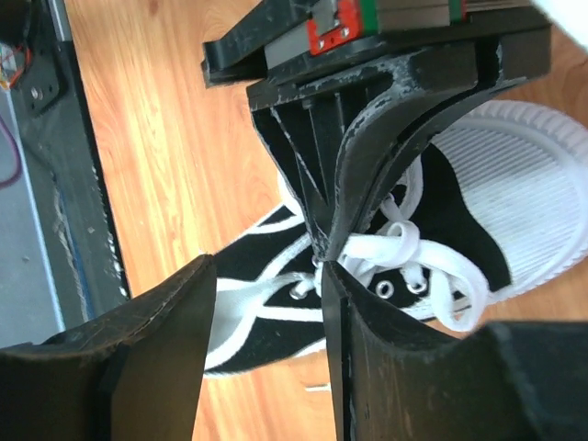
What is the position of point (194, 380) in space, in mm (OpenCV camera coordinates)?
(-28, 45, 110)

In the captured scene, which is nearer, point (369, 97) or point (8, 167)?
point (369, 97)

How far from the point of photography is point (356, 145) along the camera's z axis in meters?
0.11

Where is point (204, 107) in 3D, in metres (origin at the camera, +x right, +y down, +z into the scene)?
(-0.067, -0.084, 0.293)

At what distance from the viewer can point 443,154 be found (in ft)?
0.56

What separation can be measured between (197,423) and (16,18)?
1.379 feet

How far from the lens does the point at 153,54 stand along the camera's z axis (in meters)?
0.32

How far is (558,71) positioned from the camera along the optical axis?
17.9cm

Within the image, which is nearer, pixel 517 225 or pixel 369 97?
pixel 369 97

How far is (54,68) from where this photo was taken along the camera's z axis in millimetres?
380

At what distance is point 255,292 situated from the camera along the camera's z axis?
7.81 inches

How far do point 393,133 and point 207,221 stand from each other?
21.1 centimetres

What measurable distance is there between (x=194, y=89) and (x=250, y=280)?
17.1 cm

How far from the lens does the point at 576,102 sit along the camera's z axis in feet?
0.58

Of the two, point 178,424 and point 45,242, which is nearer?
point 178,424

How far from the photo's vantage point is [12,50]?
1.352ft

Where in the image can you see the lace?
(374, 246)

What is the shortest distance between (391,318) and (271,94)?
9.3 centimetres
